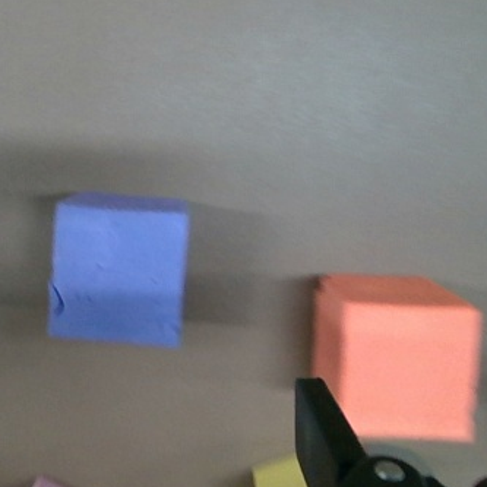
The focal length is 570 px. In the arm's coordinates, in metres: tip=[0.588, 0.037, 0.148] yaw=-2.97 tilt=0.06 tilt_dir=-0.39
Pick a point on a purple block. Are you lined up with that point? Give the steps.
Purple block: pixel (119, 268)
Going straight down, the gripper lands at: (151, 299)
Gap right in the picture ≈ -0.014 m
Gap up in the picture ≈ 0.015 m
Picture right, in the arm's axes = (cos(yaw), sin(yaw)) = (cos(-2.97), sin(-2.97)) = (-0.985, -0.171)
Picture up, in the arm's axes = (-sin(yaw), cos(yaw)) = (0.171, -0.985)
Move = gap right × picture right + gap up × picture up = -0.014 × (-0.985, -0.171) + 0.015 × (0.171, -0.985) = (0.016, -0.012) m
Target = tip + move = (0.588, 0.037) + (0.016, -0.012) = (0.604, 0.025) m
Distance to move = √(0.016² + (-0.012)²) = 0.02000 m
Lined up (within 0.02 m)? 0.02000 ≥ 0.02, so no
